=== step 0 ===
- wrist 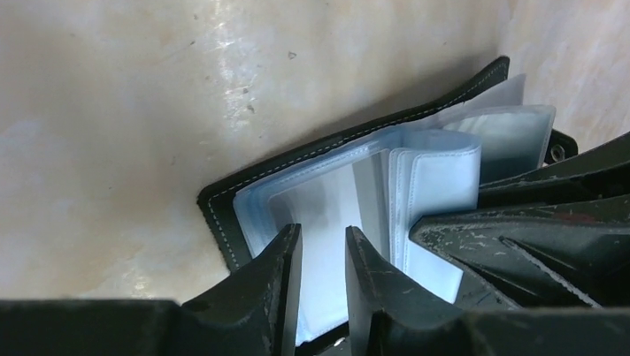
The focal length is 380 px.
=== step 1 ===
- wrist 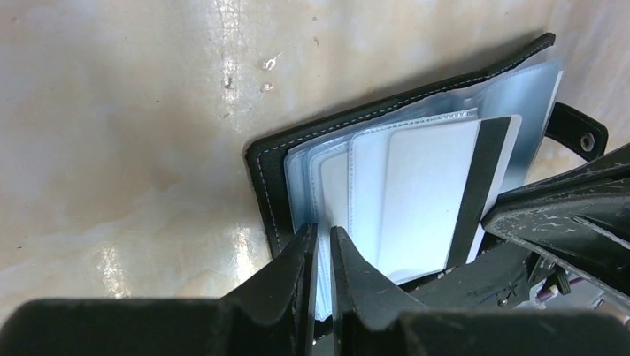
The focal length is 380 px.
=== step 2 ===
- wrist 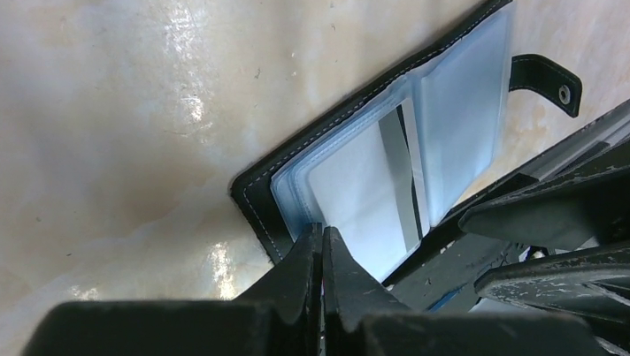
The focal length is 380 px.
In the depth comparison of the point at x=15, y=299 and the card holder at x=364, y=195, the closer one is the point at x=15, y=299.
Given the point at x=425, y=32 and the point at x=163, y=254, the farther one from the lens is the point at x=425, y=32.
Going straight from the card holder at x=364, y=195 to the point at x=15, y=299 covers 12 cm.
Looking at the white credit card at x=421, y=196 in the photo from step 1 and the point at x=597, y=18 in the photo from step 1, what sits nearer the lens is the white credit card at x=421, y=196 in the photo from step 1.
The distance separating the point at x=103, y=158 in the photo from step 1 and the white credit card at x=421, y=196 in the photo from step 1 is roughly 11 cm.
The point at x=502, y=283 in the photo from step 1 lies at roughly 31 cm from the camera.
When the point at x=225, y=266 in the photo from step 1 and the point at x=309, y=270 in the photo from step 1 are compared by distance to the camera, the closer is the point at x=309, y=270 in the photo from step 1.
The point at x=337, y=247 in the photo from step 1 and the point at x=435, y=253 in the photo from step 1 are 8 cm apart.
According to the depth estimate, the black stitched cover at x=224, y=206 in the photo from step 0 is 14 cm from the camera.
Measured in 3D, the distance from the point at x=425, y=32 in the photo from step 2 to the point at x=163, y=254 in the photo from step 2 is 13 cm.
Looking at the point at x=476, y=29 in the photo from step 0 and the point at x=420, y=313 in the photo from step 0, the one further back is the point at x=476, y=29 in the photo from step 0.
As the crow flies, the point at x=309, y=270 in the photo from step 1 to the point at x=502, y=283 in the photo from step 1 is 26 cm.
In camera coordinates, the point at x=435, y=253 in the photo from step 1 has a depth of 18 cm.
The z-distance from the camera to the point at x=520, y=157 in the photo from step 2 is 29 cm.
